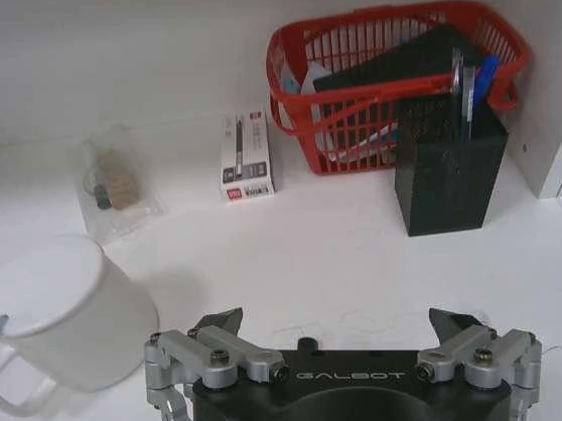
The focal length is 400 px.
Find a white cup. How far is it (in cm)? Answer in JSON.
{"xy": [79, 320], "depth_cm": 26.2}
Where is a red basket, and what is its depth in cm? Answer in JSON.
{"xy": [345, 137], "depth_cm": 39.9}
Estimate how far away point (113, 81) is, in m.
0.52
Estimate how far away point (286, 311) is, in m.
0.34
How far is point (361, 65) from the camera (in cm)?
47.5
